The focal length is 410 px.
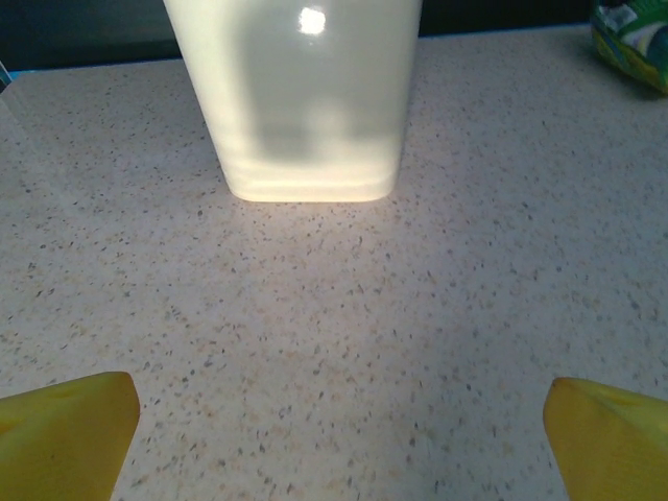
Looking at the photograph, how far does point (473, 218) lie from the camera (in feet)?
0.833

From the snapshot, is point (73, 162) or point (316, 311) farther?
point (73, 162)

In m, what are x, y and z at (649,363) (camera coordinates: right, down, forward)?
(0.147, 0.053, 0.187)

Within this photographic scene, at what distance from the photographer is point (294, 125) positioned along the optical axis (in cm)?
22.6

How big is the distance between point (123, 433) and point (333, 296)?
13.8 cm

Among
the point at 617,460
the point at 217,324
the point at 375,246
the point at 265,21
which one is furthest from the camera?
the point at 375,246

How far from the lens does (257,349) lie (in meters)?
0.202

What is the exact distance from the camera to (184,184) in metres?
0.290

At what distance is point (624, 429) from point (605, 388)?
0.013 m

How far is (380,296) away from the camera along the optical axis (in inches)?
8.63

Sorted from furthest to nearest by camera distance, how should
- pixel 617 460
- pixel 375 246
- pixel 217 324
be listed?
pixel 375 246, pixel 217 324, pixel 617 460

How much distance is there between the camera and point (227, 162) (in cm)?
25.4

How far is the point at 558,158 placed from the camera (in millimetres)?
290

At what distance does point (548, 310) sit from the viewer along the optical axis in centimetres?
20.9

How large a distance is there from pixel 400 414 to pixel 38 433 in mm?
142

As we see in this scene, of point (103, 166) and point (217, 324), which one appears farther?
point (103, 166)

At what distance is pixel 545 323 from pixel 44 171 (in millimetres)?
358

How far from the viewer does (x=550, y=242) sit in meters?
0.239

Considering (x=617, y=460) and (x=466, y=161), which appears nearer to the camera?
(x=617, y=460)

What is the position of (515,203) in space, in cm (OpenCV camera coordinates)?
(11.7, -3.0, 26.2)

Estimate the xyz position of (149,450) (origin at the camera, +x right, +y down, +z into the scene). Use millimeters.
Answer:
(-79, 86, 172)

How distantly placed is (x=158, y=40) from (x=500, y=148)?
0.383m

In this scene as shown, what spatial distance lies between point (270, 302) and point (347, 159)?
95 mm
